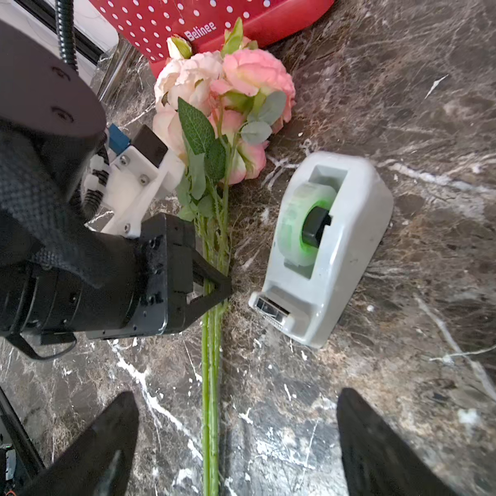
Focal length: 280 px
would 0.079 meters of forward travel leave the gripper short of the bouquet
yep
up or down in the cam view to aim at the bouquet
up
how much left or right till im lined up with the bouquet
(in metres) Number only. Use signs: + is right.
-0.011
